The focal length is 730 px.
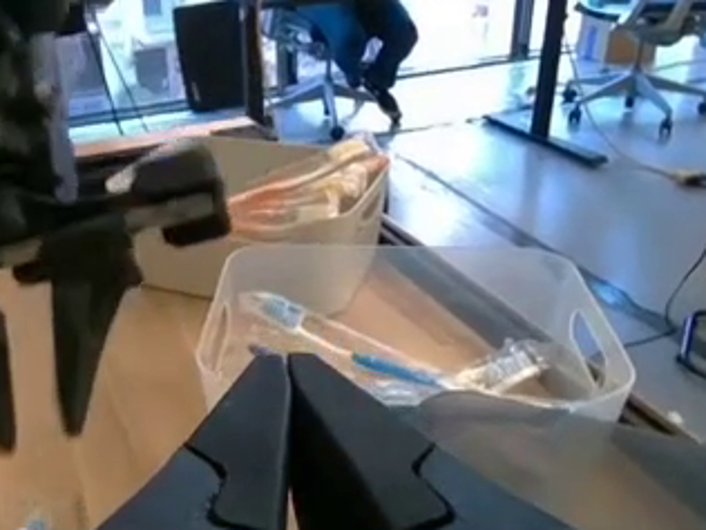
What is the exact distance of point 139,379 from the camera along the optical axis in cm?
45.0

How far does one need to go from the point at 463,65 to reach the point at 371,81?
99.4cm

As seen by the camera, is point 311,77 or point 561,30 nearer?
point 561,30

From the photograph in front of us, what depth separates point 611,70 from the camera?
3.917 m

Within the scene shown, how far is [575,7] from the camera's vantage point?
370.8 centimetres

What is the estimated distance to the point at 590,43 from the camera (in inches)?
153.66

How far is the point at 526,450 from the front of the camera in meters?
0.339

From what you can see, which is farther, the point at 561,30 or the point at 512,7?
the point at 512,7

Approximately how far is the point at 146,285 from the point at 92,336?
0.275 meters

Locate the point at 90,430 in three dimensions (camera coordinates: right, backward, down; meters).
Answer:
(-0.152, -0.404, 0.096)

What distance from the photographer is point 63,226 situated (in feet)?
0.924

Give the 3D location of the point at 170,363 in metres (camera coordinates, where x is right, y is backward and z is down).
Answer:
(-0.120, -0.465, 0.064)

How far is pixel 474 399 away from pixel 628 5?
3.577 meters

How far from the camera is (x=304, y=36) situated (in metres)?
3.184

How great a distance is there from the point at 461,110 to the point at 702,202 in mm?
1284

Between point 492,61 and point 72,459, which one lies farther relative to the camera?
point 492,61

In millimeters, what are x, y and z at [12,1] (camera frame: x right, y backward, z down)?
(-130, -260, -102)

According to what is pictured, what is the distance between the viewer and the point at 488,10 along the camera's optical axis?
160.46 inches

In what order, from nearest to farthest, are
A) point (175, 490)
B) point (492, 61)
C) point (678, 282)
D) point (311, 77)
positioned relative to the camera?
point (175, 490) → point (678, 282) → point (311, 77) → point (492, 61)

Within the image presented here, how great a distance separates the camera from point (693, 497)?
1.026 feet

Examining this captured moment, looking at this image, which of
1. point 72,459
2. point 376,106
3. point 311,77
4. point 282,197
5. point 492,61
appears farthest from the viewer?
point 492,61

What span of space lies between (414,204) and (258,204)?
232.7 cm

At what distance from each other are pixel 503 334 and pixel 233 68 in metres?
2.872
